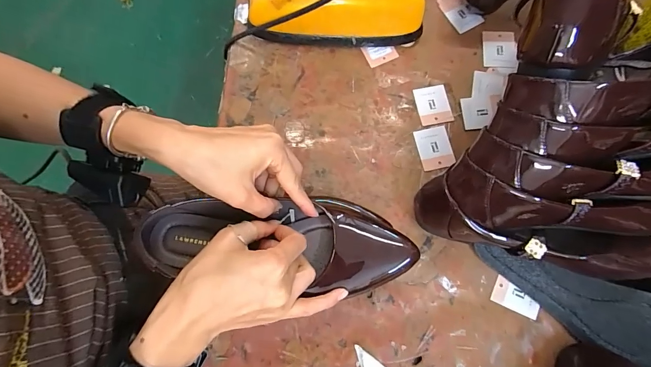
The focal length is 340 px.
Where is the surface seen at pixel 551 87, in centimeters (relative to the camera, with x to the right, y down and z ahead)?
(17.1, -7.2, 25.4)

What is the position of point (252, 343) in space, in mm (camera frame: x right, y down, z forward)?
(-77, 167, 353)

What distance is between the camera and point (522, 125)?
268mm

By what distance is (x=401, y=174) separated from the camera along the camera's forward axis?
0.39m

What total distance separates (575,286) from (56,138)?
1.707 feet

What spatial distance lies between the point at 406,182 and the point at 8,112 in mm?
374

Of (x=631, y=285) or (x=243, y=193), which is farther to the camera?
(x=631, y=285)

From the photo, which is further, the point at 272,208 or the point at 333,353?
the point at 333,353

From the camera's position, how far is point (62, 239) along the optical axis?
0.924 ft

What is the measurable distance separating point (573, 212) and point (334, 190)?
0.23 metres

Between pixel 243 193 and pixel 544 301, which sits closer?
pixel 243 193

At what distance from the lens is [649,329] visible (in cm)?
32.1

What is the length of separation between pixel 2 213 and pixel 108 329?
135mm

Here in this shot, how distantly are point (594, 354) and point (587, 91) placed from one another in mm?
261

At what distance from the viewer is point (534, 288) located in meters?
0.35

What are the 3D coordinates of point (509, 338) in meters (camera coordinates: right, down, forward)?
(0.192, 0.162, 0.351)

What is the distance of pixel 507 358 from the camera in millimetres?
347

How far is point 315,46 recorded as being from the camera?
0.43 meters

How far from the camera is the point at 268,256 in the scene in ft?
0.86

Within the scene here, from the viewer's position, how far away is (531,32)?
283mm

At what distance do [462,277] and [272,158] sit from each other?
0.24 metres
